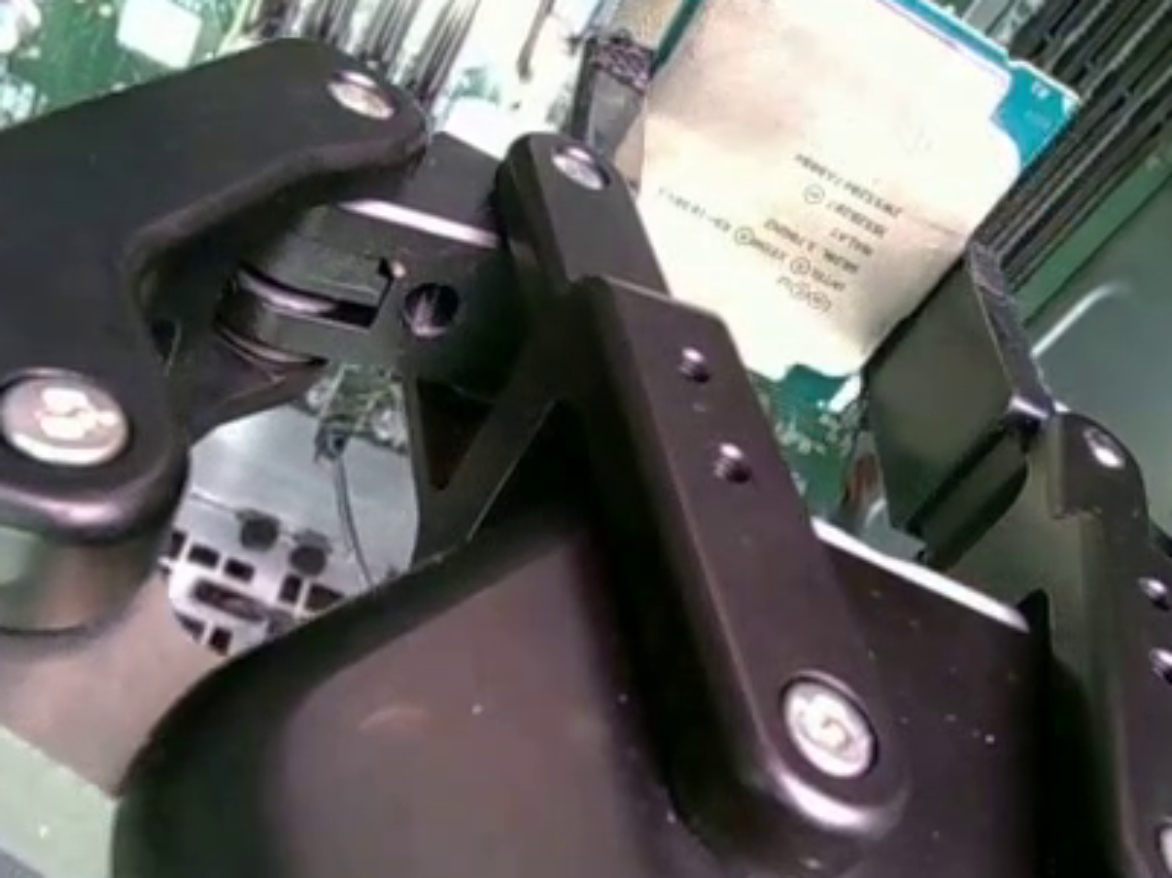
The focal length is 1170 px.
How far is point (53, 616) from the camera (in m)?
0.060
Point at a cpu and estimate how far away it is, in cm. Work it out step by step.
Location: (852, 138)
Opposite edges: (656, 68), (948, 261)
Span in the image = sqrt((948 - 656)^2 + (261 - 68)^2) = 350 px
Real span: about 4.0 cm
Depth = focal length * real span / span in the image = 1170 * 4.0 / 350 = 13.4 cm
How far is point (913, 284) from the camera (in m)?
0.136
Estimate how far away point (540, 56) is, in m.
0.218
